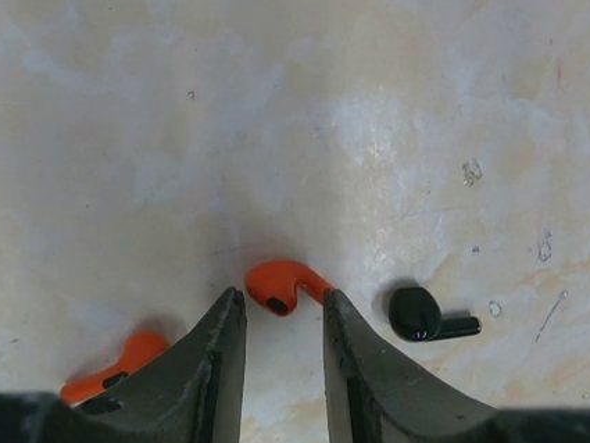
(1) The point at (308, 358) — depth, in metres? Just the number.
Solution: 0.163
(2) For this image, determine the depth of the point at (586, 314). In metres, please. Just the number.
Solution: 0.185
(3) What is the depth value of the point at (457, 65), in metres? Just the number.
Solution: 0.149
(4) Depth of the point at (286, 321) from the viewer, in metres? Just the number.
Solution: 0.157
(5) So how far away from us is the point at (29, 260) in this picture, in metres? Just the number.
Solution: 0.135
(6) Compute the norm of the vector from the point at (29, 260) to the point at (457, 65). In metres, please. Just the number.
Solution: 0.124
